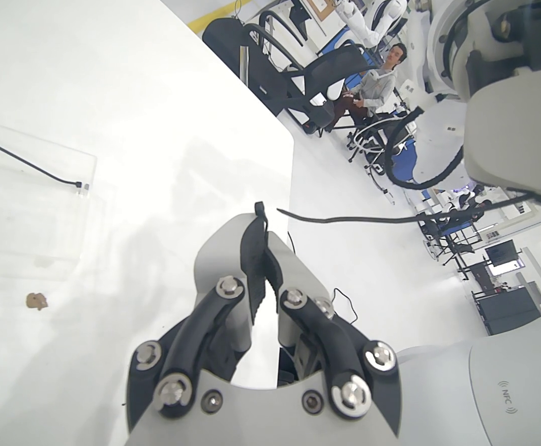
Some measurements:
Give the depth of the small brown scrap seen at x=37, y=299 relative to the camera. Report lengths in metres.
Looking through the camera, the small brown scrap seen at x=37, y=299 is about 0.154 m away.
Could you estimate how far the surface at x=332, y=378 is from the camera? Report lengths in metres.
In camera coordinates, the surface at x=332, y=378 has a depth of 0.061 m.
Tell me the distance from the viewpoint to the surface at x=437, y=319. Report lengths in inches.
The surface at x=437, y=319 sits 126.9 in from the camera.
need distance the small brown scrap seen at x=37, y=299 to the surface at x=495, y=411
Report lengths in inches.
The estimated distance from the surface at x=495, y=411 to the small brown scrap seen at x=37, y=299 is 19.5 in.
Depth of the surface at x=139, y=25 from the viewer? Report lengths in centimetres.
The z-distance from the camera to the surface at x=139, y=25 is 38.0 cm.
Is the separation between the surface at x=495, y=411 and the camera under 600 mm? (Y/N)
Y
